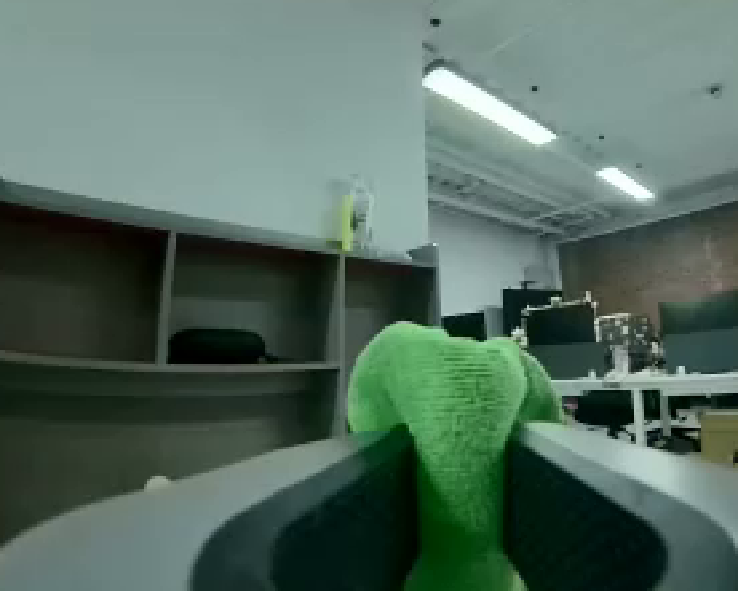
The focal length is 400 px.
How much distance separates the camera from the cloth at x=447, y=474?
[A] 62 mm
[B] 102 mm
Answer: [B] 102 mm
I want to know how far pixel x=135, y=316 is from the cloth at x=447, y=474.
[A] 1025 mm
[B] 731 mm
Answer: [B] 731 mm
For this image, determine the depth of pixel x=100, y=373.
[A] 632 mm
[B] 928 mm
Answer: [A] 632 mm
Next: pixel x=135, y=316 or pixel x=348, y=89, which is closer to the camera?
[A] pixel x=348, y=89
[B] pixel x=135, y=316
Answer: [B] pixel x=135, y=316
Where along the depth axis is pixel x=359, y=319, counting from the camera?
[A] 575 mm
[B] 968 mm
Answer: [B] 968 mm
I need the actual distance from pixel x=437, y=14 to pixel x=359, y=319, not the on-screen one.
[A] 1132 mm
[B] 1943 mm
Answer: [B] 1943 mm
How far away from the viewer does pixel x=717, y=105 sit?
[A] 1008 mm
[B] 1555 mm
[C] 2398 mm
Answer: [C] 2398 mm
